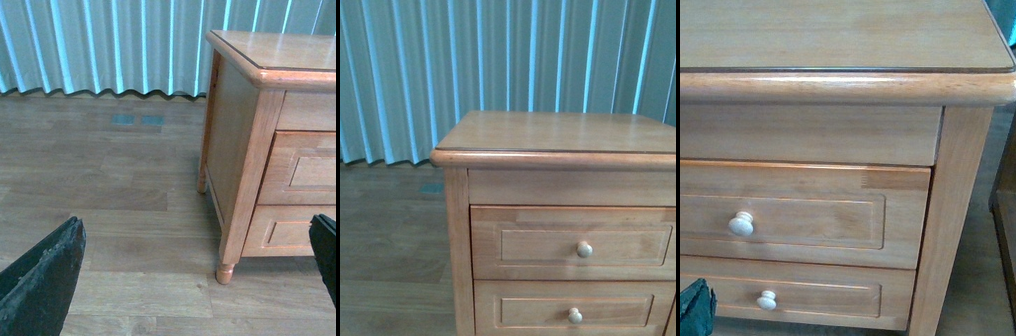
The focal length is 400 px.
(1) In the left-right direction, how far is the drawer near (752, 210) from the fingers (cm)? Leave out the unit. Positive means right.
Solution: -9.0
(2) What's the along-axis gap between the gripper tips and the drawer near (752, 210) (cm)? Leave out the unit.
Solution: 27.2
